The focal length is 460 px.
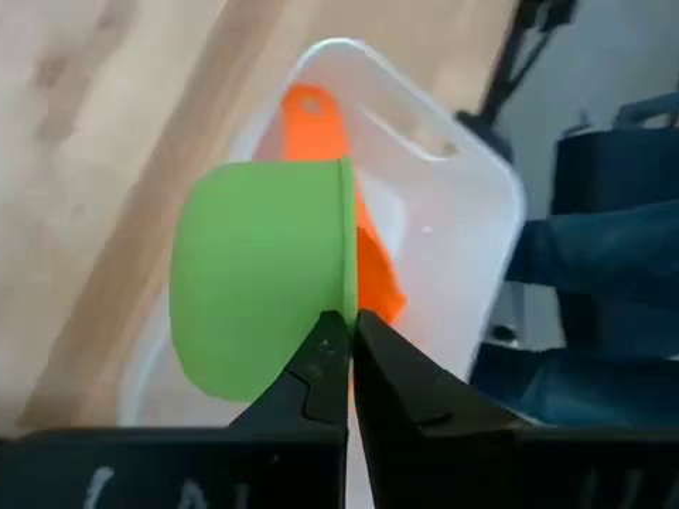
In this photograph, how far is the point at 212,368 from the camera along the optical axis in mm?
111

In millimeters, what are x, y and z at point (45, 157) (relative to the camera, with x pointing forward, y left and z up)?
(194, 131, 43)

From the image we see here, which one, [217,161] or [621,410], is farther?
[621,410]

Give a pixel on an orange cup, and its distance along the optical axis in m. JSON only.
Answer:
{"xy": [326, 127], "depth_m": 0.262}

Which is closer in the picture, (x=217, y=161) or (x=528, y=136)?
(x=217, y=161)

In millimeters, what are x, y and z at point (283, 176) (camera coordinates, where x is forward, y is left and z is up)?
(123, 15, 21)

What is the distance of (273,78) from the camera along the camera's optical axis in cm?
25.3

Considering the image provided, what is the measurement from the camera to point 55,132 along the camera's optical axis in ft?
0.642

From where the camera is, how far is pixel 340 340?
0.088m

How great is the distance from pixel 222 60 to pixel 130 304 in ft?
0.443

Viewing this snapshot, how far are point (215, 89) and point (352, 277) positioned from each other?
0.570 ft

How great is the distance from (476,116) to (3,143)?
285 millimetres

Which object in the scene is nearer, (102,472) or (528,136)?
(102,472)

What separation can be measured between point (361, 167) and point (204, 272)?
0.630ft

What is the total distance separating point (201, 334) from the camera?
109 mm

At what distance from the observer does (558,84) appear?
1.714 m

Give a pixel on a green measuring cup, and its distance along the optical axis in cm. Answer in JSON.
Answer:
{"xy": [255, 283], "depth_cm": 10.6}

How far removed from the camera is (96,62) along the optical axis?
20.4cm

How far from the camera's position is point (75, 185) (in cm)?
20.1

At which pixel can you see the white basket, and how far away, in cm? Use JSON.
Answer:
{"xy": [466, 184], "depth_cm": 25.7}
